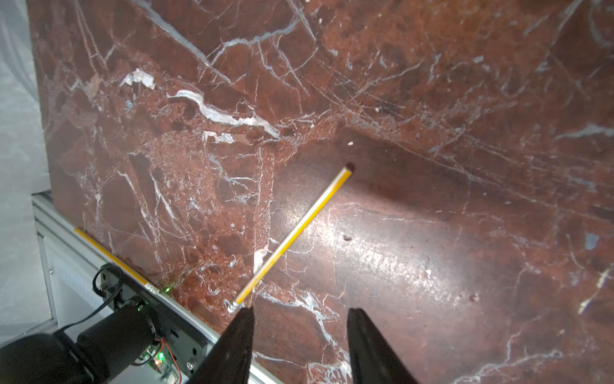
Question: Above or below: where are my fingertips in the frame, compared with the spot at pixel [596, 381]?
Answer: Above

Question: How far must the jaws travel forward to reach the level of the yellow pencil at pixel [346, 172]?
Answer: 8.4 centimeters

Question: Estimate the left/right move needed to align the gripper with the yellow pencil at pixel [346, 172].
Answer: Right by 3.2 centimeters

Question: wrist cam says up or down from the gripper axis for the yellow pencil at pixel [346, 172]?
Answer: Up

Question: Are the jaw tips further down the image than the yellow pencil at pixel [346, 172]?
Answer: Yes

